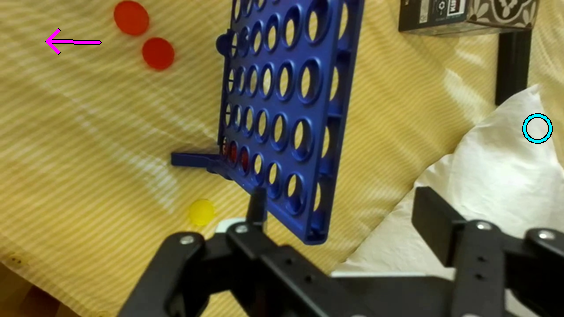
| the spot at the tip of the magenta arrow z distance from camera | 30.1 cm. |
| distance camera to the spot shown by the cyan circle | 46.1 cm. |
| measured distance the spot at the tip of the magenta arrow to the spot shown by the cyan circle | 60.5 cm. |
